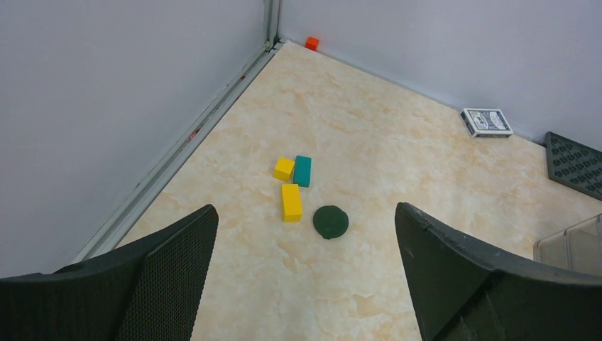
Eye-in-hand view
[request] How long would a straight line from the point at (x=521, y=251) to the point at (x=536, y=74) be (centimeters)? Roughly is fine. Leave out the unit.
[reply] 34
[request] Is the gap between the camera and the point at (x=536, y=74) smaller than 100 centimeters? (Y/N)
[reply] Y
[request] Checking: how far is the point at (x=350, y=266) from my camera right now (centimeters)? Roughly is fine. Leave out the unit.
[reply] 43
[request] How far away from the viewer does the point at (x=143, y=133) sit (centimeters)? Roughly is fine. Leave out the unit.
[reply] 45
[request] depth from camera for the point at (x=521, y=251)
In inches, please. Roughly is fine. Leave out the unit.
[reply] 19
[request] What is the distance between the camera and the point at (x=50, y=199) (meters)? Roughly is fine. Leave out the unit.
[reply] 0.34
